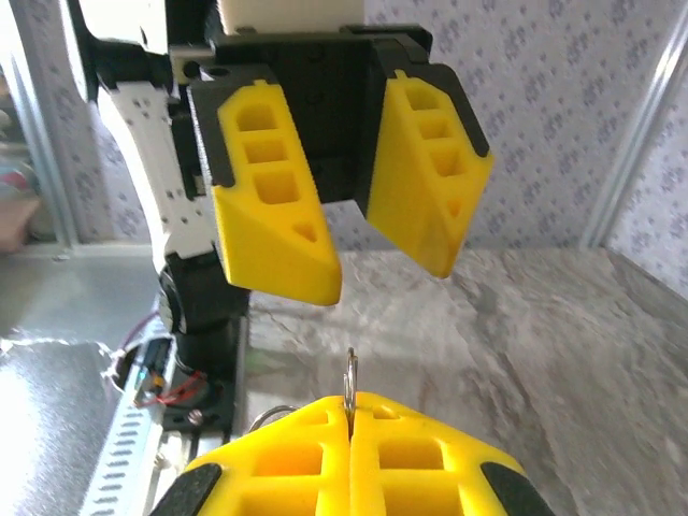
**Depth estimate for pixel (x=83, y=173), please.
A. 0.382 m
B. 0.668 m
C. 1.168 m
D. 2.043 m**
B

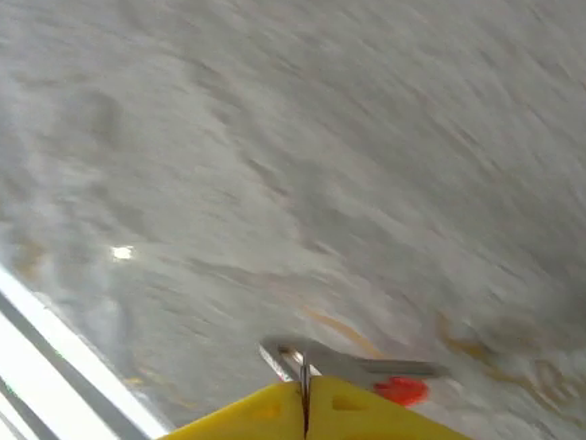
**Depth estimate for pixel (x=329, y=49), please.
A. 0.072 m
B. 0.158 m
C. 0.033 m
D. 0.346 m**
B

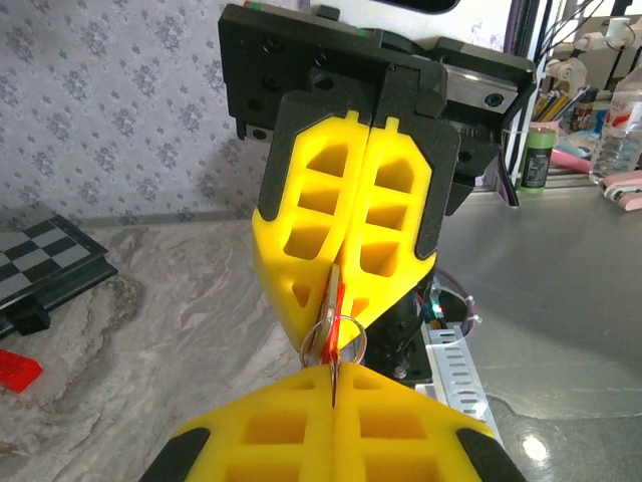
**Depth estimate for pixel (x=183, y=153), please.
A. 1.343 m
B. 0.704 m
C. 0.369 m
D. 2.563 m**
B

